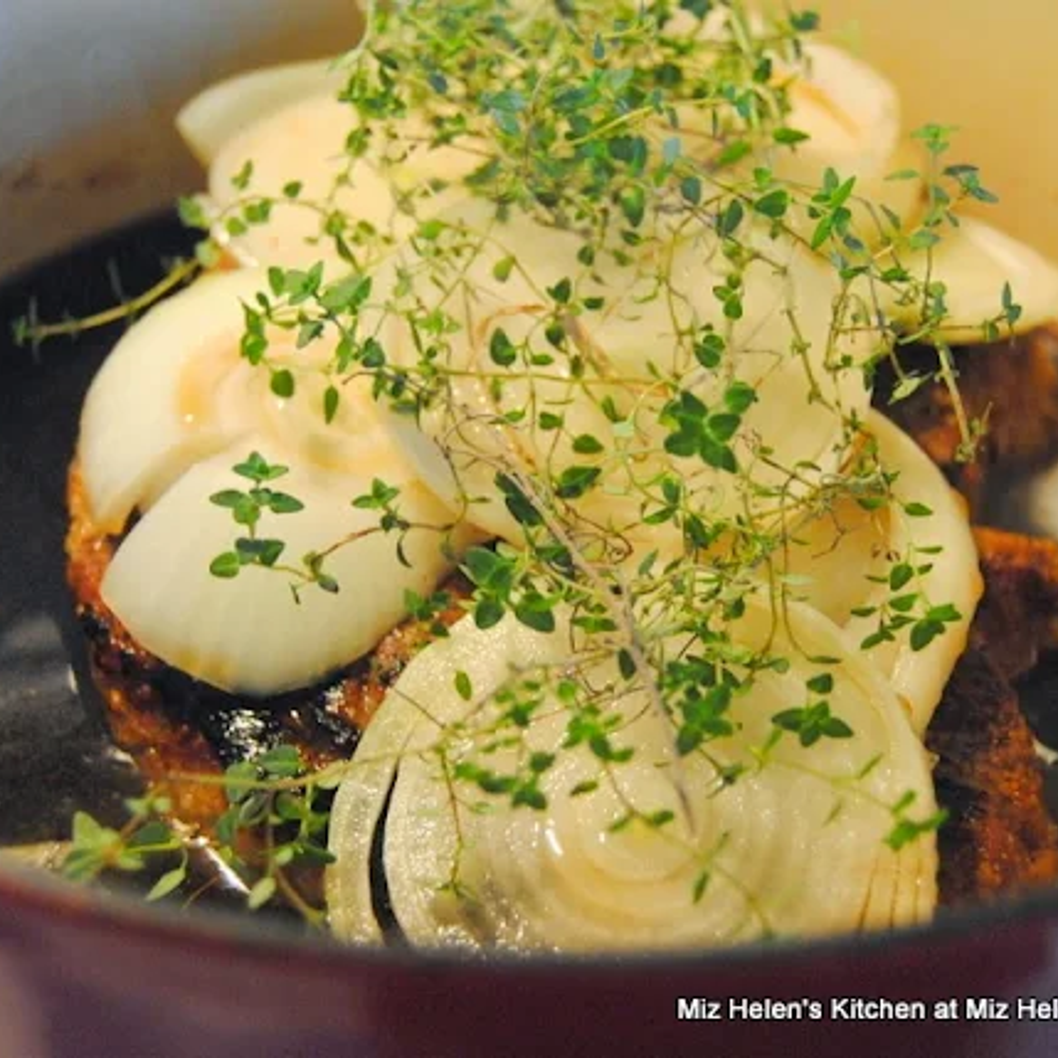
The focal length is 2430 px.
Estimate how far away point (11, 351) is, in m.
0.461
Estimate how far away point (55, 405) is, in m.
0.449
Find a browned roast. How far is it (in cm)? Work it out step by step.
Pixel: (341, 709)
Edge pixels: (97, 679), (1029, 731)
Apparent size = √((1029 − 97)² + (731 − 679)²) = 933 px
Actual size ≈ 14.3 cm
Distance = focal length × actual size / apparent size = 2430 × 14.3 / 933 = 37.2 cm
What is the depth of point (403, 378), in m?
0.357
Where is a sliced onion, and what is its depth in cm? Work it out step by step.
Pixel: (635, 864)
Edge pixels: (334, 820), (930, 810)
Apparent size = √((930 − 334)² + (820 − 810)²) = 596 px
Actual size ≈ 8.0 cm
Distance = focal length × actual size / apparent size = 2430 × 8.0 / 596 = 32.6 cm
